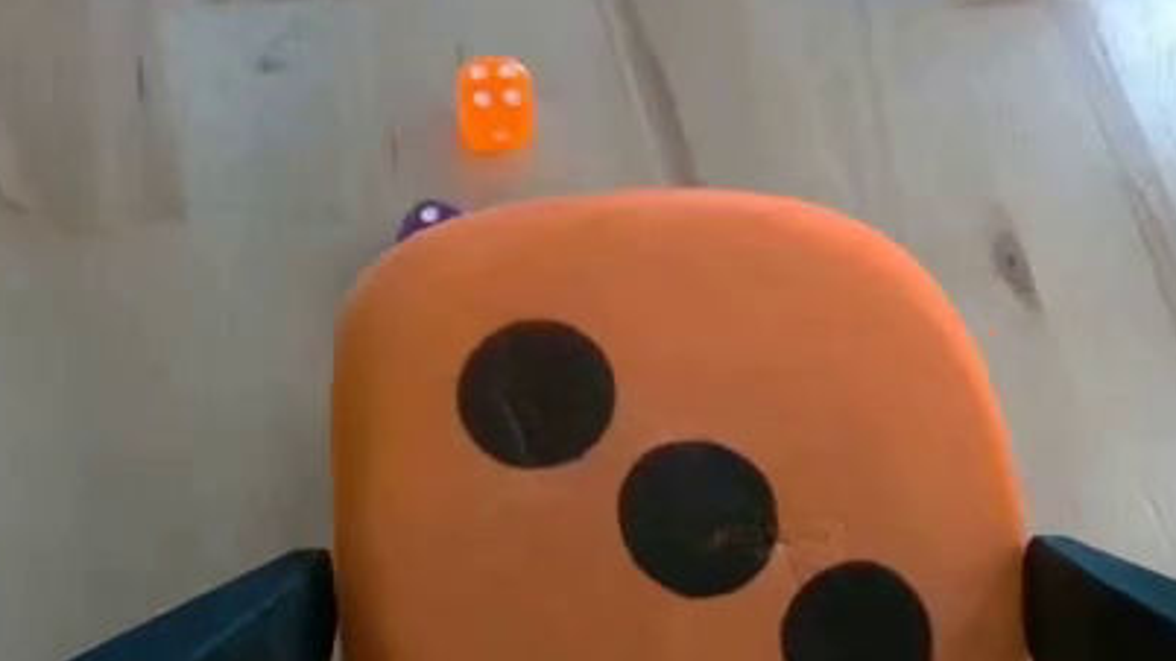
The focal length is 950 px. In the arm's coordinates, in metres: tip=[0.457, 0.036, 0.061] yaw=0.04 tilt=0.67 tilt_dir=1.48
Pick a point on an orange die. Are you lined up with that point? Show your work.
Orange die: at (680, 530)
Where the gripper would land if it went straight down: (702, 595)
Gap right in the picture ≈ -0.005 m
Gap up in the picture ≈ 0.005 m
Picture right, in the arm's axes = (cos(yaw), sin(yaw)) = (cos(0.04), sin(0.04)) = (0.999, 0.040)
Picture up, in the arm's axes = (-sin(yaw), cos(yaw)) = (-0.040, 0.999)
Move = gap right × picture right + gap up × picture up = -0.005 × (0.999, 0.040) + 0.005 × (-0.040, 0.999) = (-0.005, 0.005) m
Target = tip + move = (0.457, 0.036) + (-0.005, 0.005) = (0.452, 0.041) m
Distance to move = √((-0.005)² + 0.005²) = 0.007 m
Lined up (within 0.02 m)? 0.007 < 0.02, so yes
